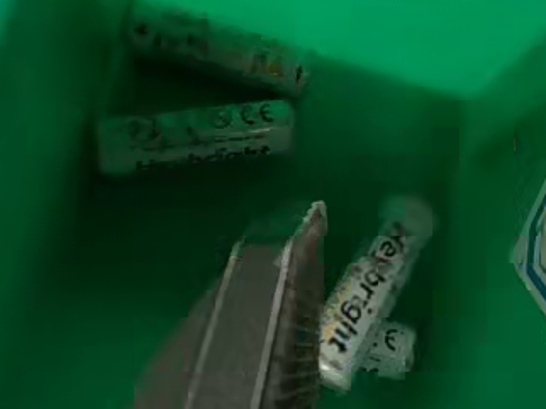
line length point (295, 85) to point (87, 128) (inches): 2
point (253, 80) z-depth (inches): 7
thin silver-grey cylindrical batteries position in the image: (199, 136)
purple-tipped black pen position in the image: No purple-tipped black pen in this image
